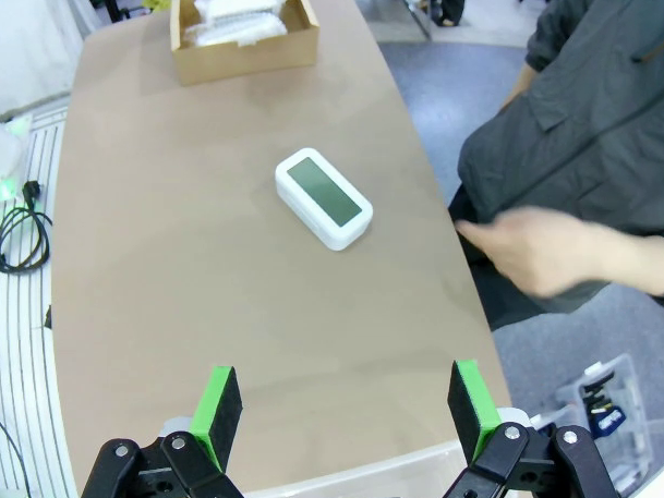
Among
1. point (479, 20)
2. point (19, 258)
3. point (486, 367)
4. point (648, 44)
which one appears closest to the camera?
point (648, 44)

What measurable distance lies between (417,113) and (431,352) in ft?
5.174

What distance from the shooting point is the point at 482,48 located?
2.111 meters

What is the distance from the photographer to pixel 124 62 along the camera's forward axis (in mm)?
641

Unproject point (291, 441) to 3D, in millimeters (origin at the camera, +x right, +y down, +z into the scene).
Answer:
(-49, 230, 436)

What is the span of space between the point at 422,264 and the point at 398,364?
0.142 meters

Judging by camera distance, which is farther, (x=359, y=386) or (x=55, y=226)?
(x=55, y=226)

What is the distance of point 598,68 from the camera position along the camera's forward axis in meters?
0.400

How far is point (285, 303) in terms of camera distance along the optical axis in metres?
0.500

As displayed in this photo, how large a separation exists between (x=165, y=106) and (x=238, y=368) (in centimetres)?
44.5

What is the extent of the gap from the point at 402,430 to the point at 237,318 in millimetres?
251

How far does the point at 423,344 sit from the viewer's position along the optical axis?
49.5cm

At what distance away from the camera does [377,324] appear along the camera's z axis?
1.644 feet

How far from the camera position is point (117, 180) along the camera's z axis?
545 mm

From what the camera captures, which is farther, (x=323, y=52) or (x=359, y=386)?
(x=323, y=52)

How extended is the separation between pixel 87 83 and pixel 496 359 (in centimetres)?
84.4

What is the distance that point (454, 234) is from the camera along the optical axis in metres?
0.559

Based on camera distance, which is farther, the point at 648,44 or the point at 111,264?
the point at 111,264

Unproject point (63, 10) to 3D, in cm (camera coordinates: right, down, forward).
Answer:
(-125.5, -112.9, 130.7)

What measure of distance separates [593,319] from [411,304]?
1.493m

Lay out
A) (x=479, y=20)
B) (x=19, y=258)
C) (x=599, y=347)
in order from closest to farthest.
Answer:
(x=19, y=258)
(x=599, y=347)
(x=479, y=20)

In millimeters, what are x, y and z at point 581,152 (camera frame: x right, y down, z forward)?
(336, -134, 454)

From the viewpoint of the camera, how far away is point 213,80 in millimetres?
626
